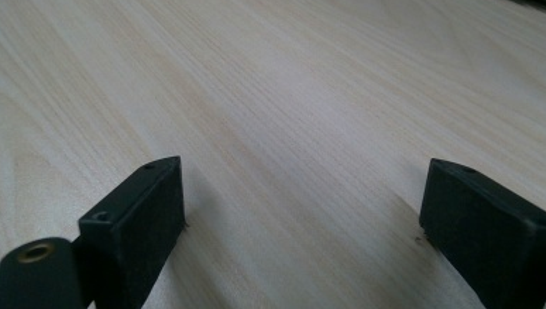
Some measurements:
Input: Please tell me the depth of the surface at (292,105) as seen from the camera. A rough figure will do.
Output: Close to 5 in.
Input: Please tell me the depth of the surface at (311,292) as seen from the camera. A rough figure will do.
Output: Close to 4 in.
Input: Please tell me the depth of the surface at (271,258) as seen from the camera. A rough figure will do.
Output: Close to 4 in.
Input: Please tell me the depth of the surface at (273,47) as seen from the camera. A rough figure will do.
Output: Close to 6 in.
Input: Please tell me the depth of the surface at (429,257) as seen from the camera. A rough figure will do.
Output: Close to 4 in.
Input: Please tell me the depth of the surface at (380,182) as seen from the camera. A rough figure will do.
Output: Close to 4 in.
